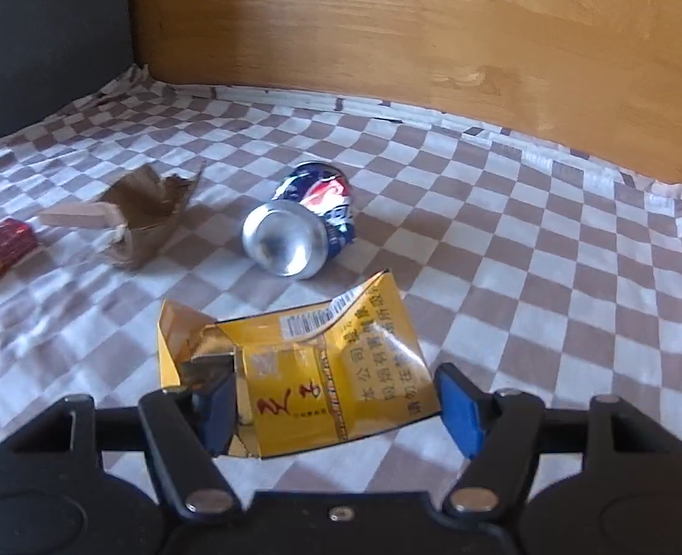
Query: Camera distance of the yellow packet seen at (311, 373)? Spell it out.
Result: Thirteen centimetres
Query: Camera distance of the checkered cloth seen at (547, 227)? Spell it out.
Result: Forty centimetres
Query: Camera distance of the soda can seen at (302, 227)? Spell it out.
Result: Thirty-two centimetres
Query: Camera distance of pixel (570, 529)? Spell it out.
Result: Five centimetres
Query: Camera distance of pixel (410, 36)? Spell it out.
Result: Fifty centimetres
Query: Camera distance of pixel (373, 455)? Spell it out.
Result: Twenty-three centimetres
